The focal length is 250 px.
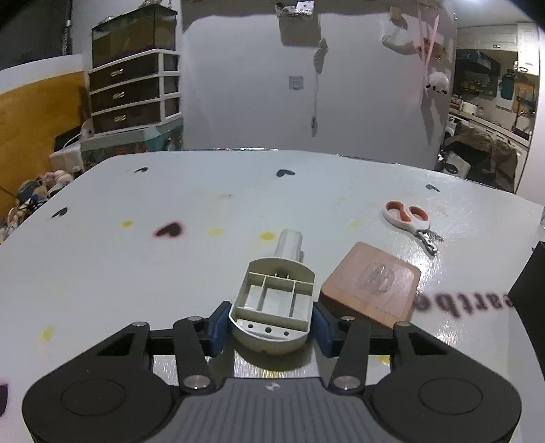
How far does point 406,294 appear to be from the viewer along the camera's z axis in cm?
16.5

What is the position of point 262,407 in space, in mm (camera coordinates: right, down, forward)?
(-2, 38, 52)

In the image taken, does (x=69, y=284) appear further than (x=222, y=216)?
No

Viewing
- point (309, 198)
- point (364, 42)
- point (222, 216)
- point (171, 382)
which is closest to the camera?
point (171, 382)

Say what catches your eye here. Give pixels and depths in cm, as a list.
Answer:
- white table (170,272): 20.0 cm
- square wooden block (371,286): 17.1 cm

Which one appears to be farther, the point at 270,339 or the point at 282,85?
the point at 282,85

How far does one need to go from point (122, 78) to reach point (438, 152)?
1.31 m

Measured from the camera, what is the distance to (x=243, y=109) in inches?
35.80

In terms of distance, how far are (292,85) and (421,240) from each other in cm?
86.0

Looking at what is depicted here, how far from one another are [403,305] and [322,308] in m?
0.07

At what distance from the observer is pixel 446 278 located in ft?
0.65

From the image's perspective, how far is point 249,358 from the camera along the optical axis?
0.14 metres

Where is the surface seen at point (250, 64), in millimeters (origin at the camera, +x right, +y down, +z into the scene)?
(-81, -712, 790)

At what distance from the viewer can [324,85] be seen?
816 millimetres

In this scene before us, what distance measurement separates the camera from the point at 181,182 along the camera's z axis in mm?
343

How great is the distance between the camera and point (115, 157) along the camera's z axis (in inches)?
18.44

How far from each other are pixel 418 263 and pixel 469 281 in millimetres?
61

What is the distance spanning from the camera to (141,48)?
0.58 metres
